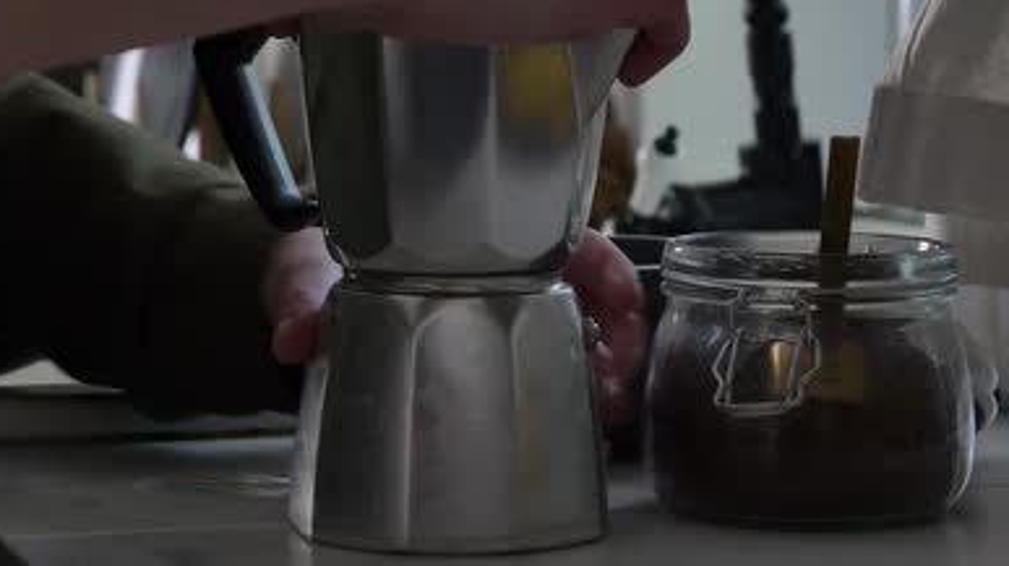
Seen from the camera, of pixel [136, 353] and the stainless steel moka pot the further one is pixel [136, 353].
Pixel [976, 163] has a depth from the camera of 4 ft.
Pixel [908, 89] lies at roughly 4 ft from the camera.
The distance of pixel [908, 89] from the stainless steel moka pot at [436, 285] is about 1 ft.
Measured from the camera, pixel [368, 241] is 4 ft away.
